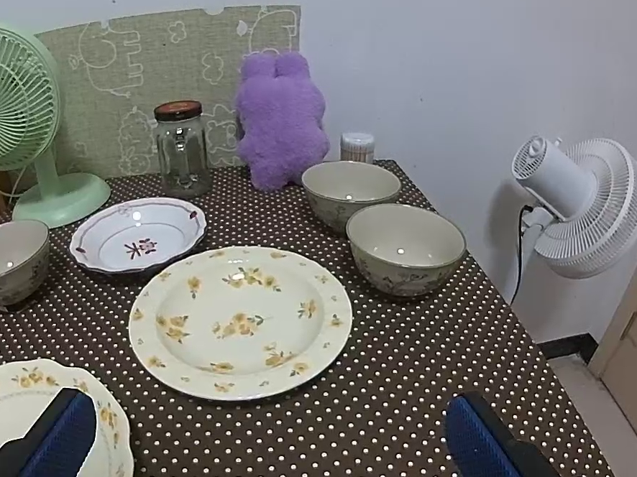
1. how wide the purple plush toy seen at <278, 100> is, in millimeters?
The real width of the purple plush toy seen at <278, 100> is roughly 125 mm.
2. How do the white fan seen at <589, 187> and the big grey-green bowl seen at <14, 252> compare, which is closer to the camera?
From the camera's viewpoint, the closer of the white fan seen at <589, 187> and the big grey-green bowl seen at <14, 252> is the big grey-green bowl.
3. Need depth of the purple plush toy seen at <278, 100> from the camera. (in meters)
In this image, the depth of the purple plush toy seen at <278, 100> is roughly 0.637 m.
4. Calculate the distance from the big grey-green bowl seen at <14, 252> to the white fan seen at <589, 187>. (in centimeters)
The big grey-green bowl seen at <14, 252> and the white fan seen at <589, 187> sit about 92.0 cm from each other.
